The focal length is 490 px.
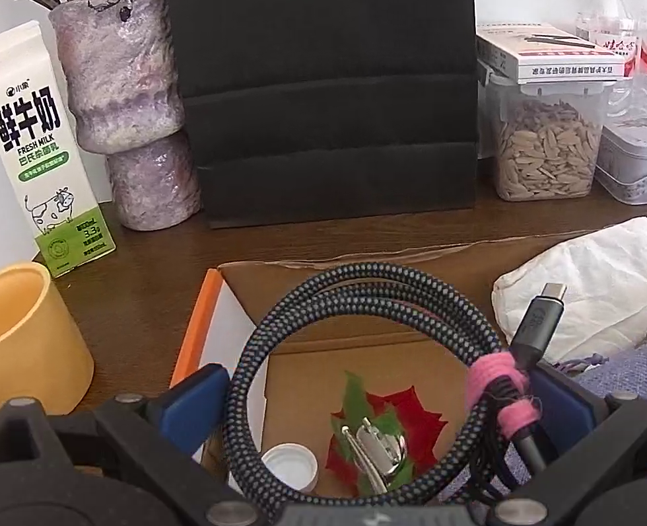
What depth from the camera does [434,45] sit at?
365 millimetres

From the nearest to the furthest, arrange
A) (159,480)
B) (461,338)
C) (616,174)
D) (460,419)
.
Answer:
(159,480)
(461,338)
(460,419)
(616,174)

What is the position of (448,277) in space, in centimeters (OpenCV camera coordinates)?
(7.3, 0.8, 28.2)

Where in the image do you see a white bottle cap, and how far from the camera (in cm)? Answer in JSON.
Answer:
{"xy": [290, 465], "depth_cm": 23.7}

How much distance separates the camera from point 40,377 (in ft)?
0.89

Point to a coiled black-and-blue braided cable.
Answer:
[276,330]

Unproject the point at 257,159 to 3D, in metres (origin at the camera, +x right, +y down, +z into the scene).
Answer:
(-0.061, -0.092, 0.436)

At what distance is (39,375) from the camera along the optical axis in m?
0.27

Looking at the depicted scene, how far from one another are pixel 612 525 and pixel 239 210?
0.44m

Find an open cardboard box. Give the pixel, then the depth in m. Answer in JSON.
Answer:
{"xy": [315, 380], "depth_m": 0.294}

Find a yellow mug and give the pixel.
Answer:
(12, 330)

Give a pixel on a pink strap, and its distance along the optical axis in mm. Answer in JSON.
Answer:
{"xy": [489, 365], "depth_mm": 128}

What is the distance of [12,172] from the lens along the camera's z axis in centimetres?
37.6

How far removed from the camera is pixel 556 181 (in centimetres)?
42.1

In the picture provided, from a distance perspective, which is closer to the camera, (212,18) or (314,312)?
(314,312)

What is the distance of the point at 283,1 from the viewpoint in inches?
14.21

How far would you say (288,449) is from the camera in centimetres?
24.5

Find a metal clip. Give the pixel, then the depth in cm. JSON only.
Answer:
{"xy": [381, 442], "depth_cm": 21.2}

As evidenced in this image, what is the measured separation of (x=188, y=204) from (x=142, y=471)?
0.44 meters

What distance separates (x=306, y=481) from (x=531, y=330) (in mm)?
144

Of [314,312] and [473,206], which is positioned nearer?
[314,312]

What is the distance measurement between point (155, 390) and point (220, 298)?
0.09m

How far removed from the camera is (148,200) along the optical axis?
1.542 ft
